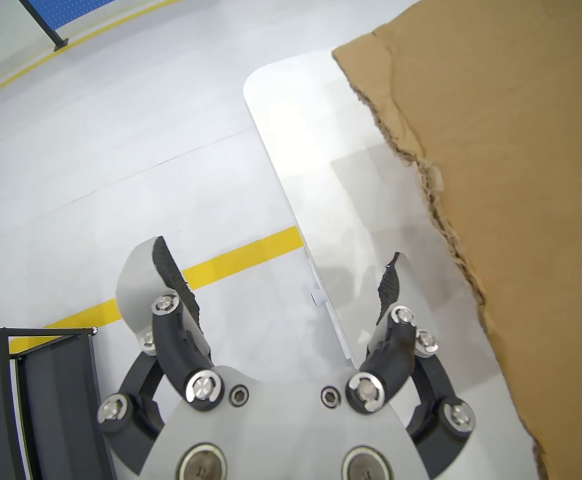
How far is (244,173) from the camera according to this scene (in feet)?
3.408

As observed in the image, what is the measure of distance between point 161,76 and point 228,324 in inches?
61.74

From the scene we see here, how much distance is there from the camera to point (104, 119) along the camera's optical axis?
1.254 metres

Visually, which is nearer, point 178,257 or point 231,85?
point 178,257

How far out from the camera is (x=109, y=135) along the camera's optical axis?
47.49 inches

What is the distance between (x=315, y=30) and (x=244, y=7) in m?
0.639

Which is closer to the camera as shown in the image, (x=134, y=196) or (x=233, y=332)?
(x=233, y=332)

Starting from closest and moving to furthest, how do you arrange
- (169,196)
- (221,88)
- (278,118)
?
(278,118)
(169,196)
(221,88)

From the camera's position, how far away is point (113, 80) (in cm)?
136.8

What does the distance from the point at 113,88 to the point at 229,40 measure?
83.1 cm

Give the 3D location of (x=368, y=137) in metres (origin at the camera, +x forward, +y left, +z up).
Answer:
(0.238, -0.096, 0.119)

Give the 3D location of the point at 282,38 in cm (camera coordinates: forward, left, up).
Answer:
(132.8, 0.3, 132.3)

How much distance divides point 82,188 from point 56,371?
88.7 cm

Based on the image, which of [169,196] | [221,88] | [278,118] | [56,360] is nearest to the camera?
[278,118]

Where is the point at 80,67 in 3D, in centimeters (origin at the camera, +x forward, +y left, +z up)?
(146.4, 152.3, 133.3)

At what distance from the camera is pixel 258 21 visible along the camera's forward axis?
4.627ft

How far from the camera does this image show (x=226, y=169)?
1.054 metres

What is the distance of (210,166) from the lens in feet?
3.506

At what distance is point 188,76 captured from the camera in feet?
4.242

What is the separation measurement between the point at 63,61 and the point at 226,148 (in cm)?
185.2

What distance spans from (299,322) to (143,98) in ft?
5.160

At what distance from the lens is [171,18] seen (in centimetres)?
154.0

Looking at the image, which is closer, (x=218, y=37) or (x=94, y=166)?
(x=94, y=166)
